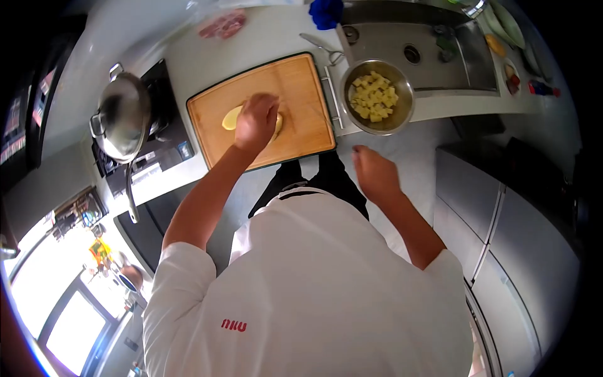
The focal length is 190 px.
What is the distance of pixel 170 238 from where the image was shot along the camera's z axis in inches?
12.07

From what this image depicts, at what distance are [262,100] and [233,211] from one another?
51.83 inches

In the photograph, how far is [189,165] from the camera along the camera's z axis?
0.742 metres

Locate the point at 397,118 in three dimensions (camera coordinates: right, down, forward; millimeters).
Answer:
(328, -251, 509)

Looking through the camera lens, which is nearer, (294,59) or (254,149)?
(254,149)

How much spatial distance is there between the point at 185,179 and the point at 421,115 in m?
0.937

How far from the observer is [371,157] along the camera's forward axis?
0.359 m

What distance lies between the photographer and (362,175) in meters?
0.374

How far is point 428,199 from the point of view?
4.283 ft

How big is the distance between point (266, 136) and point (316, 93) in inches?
9.06

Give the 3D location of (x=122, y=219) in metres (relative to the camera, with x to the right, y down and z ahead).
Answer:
(-1.156, 0.150, 0.915)

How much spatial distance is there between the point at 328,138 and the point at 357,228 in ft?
1.117

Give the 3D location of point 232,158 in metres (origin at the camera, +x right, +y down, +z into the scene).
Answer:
(-0.130, -0.084, 0.393)

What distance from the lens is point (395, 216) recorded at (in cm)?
36.4

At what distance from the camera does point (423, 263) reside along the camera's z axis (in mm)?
349

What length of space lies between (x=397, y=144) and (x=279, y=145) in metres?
0.973

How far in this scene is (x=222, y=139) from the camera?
22.88 inches

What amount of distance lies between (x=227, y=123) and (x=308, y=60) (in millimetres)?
305

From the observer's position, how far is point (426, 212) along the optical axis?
1.377 m
